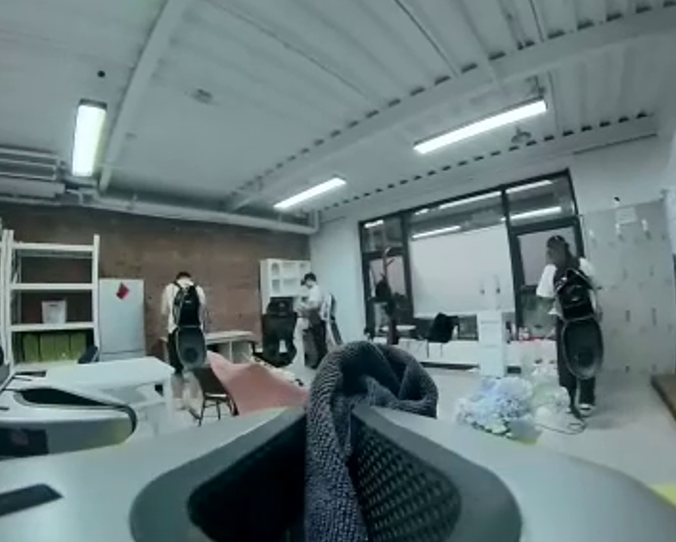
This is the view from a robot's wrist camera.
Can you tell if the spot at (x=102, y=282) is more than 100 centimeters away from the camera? yes
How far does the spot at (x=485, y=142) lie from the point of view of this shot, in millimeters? 3216 millimeters
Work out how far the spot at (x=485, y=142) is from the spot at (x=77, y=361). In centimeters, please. 544.1 centimeters
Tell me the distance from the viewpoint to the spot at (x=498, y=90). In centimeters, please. 222.1 centimeters
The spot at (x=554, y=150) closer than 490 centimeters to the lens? yes
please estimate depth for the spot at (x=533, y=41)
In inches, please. 62.4 inches
